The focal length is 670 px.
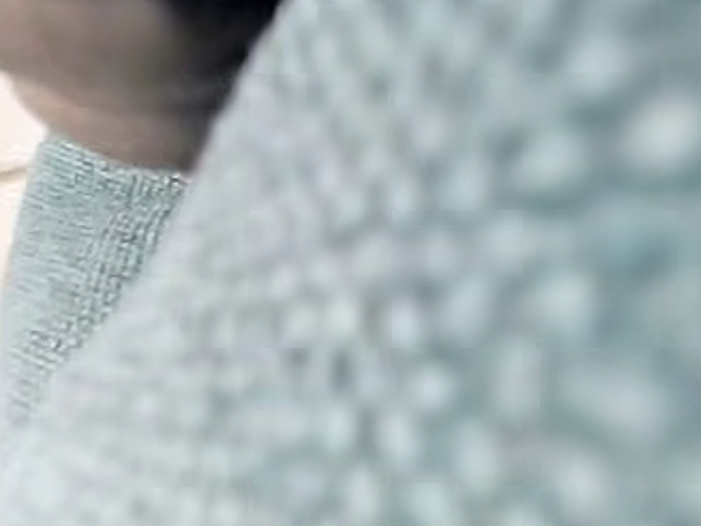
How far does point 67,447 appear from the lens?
9.7 centimetres

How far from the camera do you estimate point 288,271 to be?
0.180 ft

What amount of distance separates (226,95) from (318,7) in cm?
4.6

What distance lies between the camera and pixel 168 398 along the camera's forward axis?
0.073 metres

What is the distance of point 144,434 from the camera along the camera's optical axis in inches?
3.02

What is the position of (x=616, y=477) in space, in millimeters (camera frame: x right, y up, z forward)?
(15, -12, 39)

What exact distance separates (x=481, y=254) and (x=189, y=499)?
38 millimetres

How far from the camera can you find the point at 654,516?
0.122 feet

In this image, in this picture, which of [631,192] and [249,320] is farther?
[249,320]

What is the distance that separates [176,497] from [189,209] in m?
0.037

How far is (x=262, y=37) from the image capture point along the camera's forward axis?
0.283ft

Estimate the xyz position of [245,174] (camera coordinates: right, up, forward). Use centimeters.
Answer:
(-1.0, 0.9, 6.6)

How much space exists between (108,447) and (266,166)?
46 millimetres

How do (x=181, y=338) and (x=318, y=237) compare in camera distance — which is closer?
(x=318, y=237)

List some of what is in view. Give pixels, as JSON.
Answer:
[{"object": "blue weave", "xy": [601, 260]}]

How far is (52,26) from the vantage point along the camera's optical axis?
9.4 cm

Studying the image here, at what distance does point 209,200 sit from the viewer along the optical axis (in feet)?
0.258
